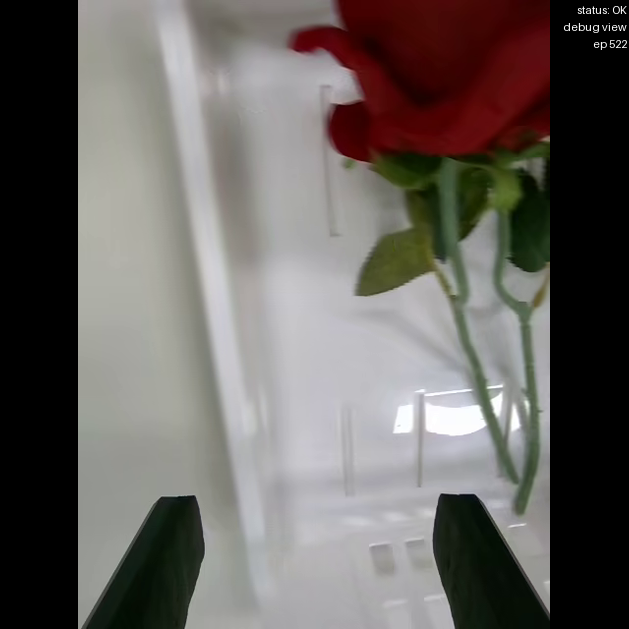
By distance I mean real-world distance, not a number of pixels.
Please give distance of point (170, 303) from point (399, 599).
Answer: 234 millimeters.
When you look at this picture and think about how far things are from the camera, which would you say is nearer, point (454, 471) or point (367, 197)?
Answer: Point (367, 197).
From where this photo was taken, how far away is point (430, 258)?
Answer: 217 millimeters.
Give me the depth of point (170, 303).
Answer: 226 millimeters.
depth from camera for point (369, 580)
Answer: 255 millimeters.
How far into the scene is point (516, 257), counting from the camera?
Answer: 220 millimeters.
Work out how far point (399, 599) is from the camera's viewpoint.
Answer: 243 millimeters.
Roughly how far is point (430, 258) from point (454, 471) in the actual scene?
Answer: 159 millimeters.
